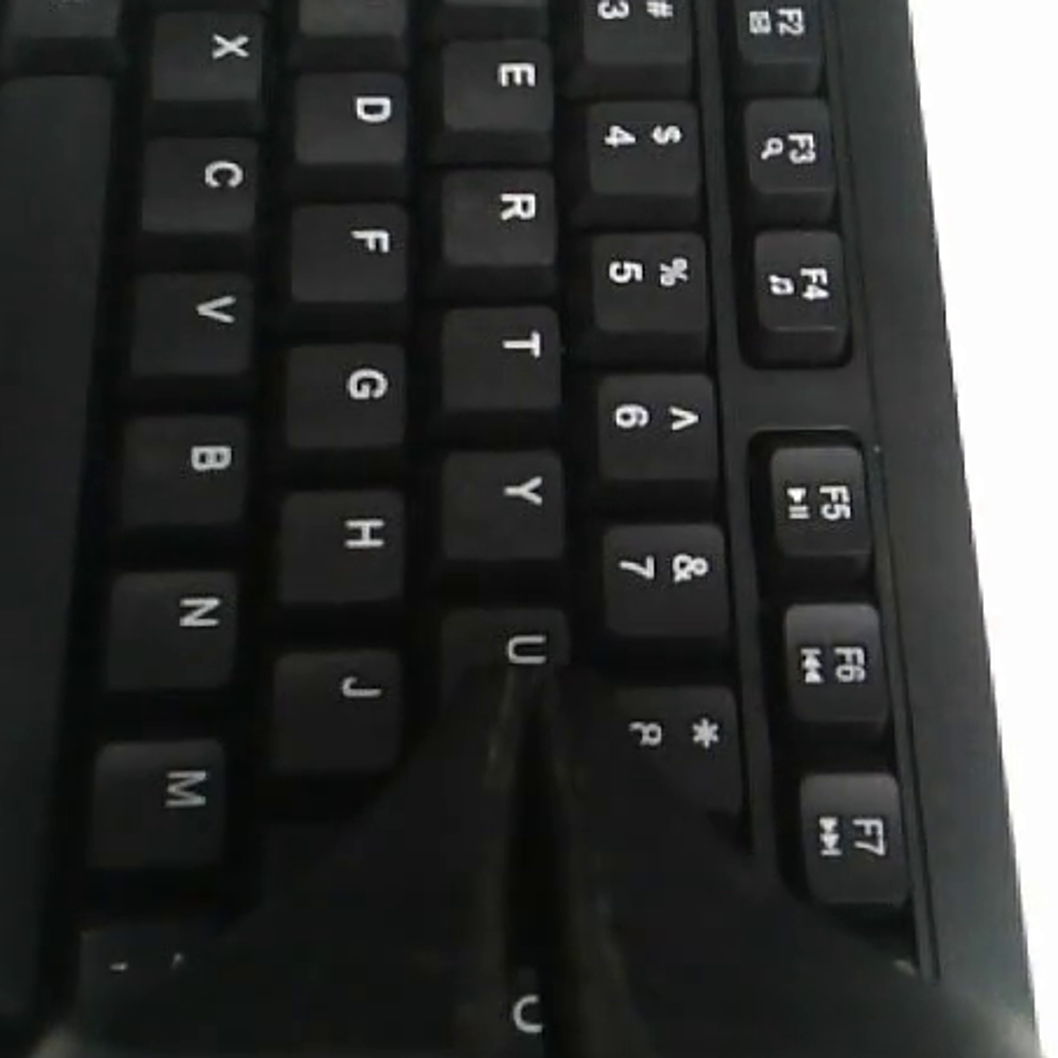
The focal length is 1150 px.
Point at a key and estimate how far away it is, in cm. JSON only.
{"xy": [159, 790], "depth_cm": 12.6}
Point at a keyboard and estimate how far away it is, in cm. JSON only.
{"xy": [321, 346], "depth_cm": 14.1}
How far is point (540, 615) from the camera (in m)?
0.13
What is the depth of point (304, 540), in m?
0.13
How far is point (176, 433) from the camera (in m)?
0.14
